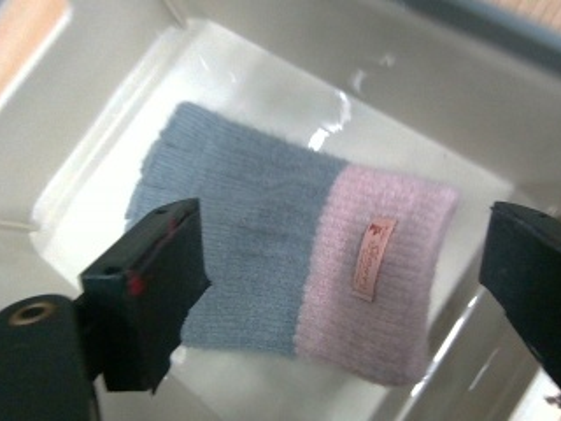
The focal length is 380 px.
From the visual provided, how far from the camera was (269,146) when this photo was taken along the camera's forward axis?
202 millimetres

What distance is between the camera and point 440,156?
0.610 ft

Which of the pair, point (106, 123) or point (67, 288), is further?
point (106, 123)

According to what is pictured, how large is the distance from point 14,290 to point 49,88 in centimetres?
10.4

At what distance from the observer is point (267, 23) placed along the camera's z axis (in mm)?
202

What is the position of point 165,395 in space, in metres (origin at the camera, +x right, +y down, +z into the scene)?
(-0.054, 0.087, 0.183)

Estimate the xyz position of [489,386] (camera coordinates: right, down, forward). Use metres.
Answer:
(0.084, 0.071, 0.146)

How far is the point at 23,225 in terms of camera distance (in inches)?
8.98

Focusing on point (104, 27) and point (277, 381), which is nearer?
point (277, 381)

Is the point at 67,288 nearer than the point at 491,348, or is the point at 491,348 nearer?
the point at 491,348

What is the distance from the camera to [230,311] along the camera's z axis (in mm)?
182

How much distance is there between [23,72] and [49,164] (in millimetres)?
55

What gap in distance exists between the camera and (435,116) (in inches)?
6.80

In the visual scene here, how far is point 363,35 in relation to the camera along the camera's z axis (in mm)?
156

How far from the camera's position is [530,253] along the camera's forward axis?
0.079m

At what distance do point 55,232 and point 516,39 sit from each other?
24.6 centimetres

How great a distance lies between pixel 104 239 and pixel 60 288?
3.3 centimetres

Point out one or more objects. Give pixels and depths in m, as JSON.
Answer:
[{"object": "grey-and-pink knitted glove", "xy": [288, 264], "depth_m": 0.179}]
